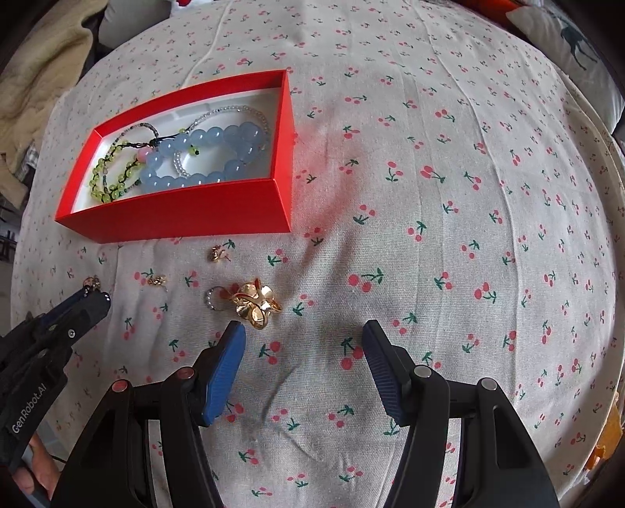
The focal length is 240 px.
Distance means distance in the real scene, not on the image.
As the crow flies, point (266, 462) to point (318, 119) is 24 cm.
Going straight from point (387, 276) to point (240, 102) covers 15 cm.
Taking depth into account, point (277, 331) and point (490, 253) are 15 cm apart.
Of the two, point (338, 150) and point (277, 331), the one nearest the camera is point (277, 331).
Between point (318, 119) and point (240, 102), the one more in the foreground is point (240, 102).
